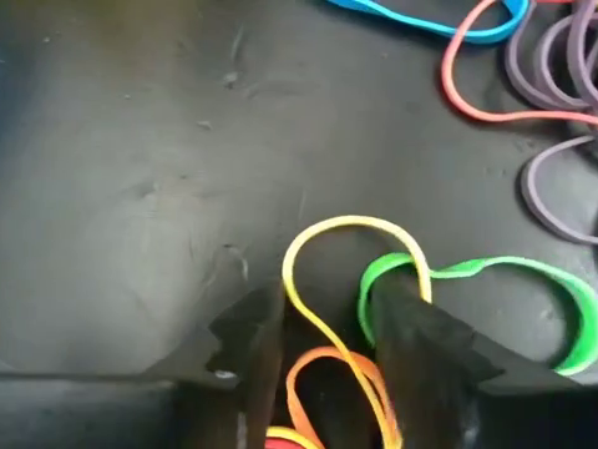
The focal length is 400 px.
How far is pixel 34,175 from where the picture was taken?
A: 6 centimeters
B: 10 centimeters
B

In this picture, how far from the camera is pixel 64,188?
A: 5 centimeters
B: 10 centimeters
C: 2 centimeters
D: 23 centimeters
B

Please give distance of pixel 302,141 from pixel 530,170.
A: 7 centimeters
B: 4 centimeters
A

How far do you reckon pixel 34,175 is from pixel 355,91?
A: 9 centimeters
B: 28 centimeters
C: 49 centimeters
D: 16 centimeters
A

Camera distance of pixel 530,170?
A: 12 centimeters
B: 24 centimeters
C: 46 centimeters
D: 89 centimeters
A

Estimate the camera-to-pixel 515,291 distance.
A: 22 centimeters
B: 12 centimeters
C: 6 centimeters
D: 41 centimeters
B

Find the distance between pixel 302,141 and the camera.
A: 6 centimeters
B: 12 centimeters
B

